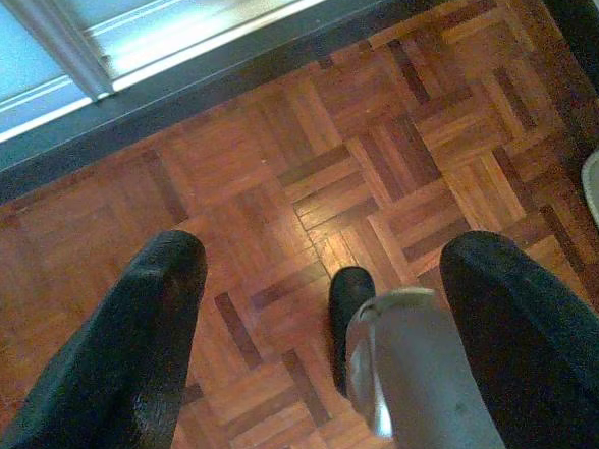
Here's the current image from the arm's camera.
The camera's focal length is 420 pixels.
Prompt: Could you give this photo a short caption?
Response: Two dark gripper fingers hang open above a brown parquet floor.

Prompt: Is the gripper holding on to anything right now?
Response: Nothing, as far as I can see

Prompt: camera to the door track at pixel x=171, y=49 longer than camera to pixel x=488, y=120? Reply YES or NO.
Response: NO.

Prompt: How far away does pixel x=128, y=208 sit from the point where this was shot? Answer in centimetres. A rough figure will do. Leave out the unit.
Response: 62

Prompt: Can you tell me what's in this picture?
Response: It looks down past two dark gripper fingers at a wooden parquet floor, with a black shoe-like shape and a pale grey object near the bottom and a metal-framed door or window edge at the top left.

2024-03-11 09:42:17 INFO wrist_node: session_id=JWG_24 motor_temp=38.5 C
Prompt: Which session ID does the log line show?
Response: The session ID is JWG_24.

